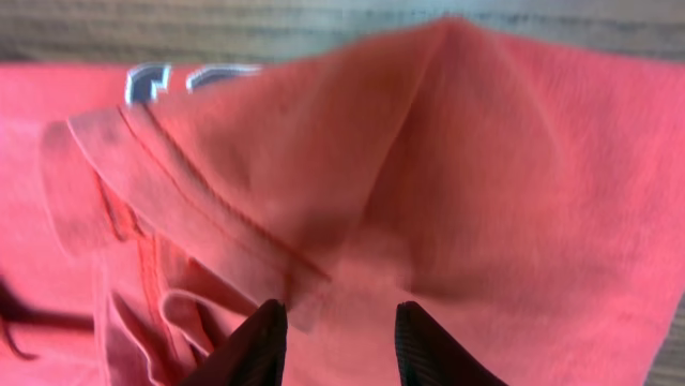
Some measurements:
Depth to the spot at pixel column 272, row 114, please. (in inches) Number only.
4.2
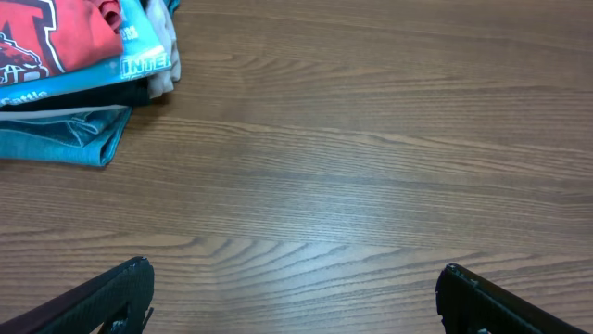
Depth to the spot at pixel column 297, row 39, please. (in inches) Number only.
19.5
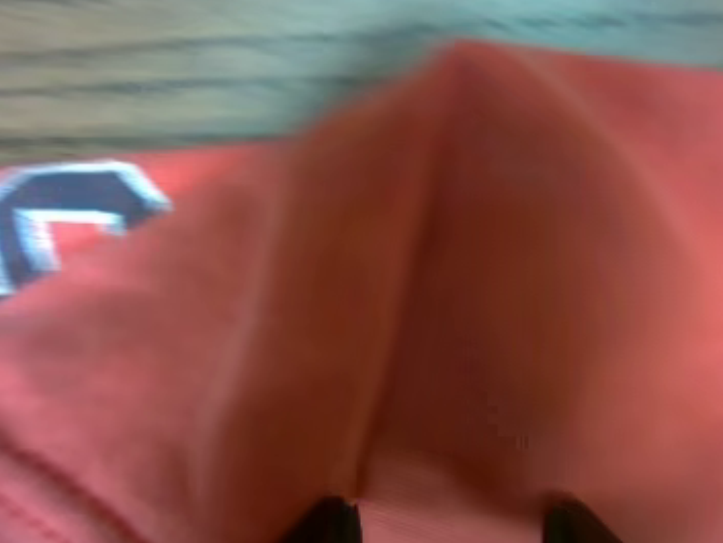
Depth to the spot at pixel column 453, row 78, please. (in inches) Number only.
4.2
